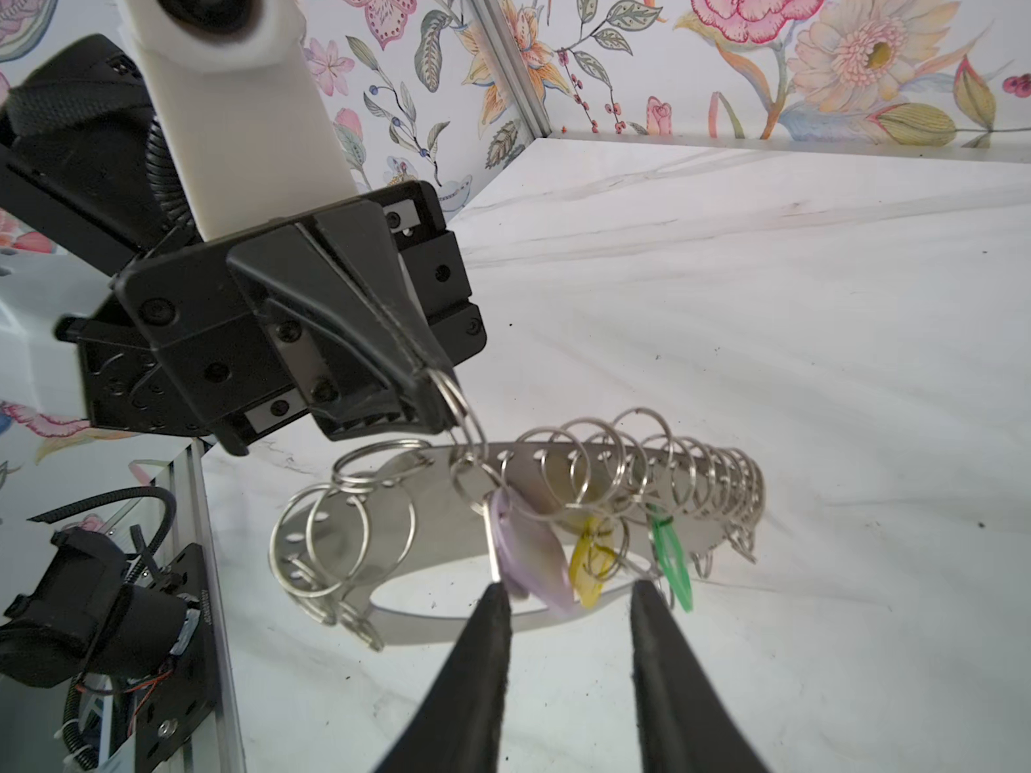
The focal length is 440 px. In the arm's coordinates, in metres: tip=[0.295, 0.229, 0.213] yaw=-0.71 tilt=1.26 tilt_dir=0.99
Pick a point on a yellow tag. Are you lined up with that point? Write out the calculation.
Yellow tag: at (589, 588)
Spot straight below the gripper: (711, 723)
Error right in the picture ≈ -0.001 m
Error up in the picture ≈ 0.011 m
Picture right, in the arm's axes = (cos(yaw), sin(yaw)) = (cos(-0.71), sin(-0.71)) = (0.758, -0.652)
Picture up, in the arm's axes = (-sin(yaw), cos(yaw)) = (0.652, 0.758)
Move = error right × picture right + error up × picture up = -0.001 × (0.758, -0.652) + 0.011 × (0.652, 0.758) = (0.006, 0.009) m
New position = tip + move = (0.295, 0.229) + (0.006, 0.009) = (0.301, 0.238) m
Length of the move = √(0.006² + 0.009²) = 0.011 m
Lined up (within 0.02 m)? 0.011 < 0.02, so yes
